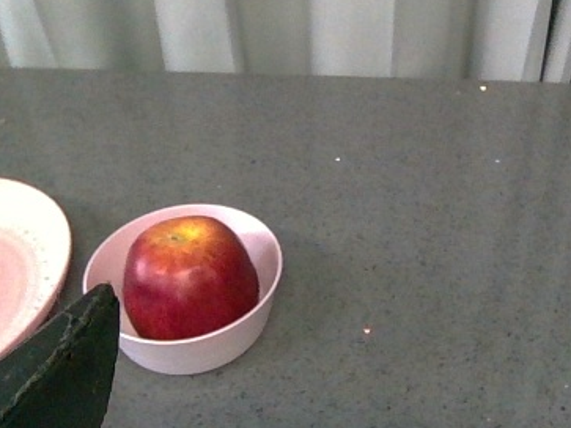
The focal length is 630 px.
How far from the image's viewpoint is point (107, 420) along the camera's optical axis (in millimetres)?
366

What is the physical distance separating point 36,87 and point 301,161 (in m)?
0.353

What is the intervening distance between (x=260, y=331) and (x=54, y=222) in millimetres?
195

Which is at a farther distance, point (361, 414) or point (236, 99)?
point (236, 99)

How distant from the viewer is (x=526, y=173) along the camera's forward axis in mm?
547

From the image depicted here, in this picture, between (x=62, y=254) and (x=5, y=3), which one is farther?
(x=5, y=3)

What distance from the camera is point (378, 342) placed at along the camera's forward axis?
401 mm

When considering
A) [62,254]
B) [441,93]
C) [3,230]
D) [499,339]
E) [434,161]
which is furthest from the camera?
[441,93]

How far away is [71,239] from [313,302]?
199mm

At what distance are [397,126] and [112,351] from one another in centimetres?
55.4

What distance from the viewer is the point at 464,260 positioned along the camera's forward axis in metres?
0.458

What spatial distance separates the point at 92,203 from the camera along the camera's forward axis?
0.534 m

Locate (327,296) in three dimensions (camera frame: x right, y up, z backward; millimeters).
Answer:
(30, -56, -434)

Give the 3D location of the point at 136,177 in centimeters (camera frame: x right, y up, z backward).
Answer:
(-13.2, 3.3, -56.5)

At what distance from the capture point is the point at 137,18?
749 mm

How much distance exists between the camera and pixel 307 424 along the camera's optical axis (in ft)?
1.174

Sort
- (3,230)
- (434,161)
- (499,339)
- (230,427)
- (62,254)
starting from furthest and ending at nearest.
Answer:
(434,161), (3,230), (62,254), (499,339), (230,427)

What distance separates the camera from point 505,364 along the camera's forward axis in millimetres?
383

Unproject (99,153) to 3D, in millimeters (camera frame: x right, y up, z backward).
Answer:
(-174, 58, -600)

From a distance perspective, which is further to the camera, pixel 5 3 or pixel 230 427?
pixel 5 3

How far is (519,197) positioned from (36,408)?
0.496m

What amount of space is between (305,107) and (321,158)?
4.18 inches

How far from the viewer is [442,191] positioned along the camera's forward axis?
1.734 ft
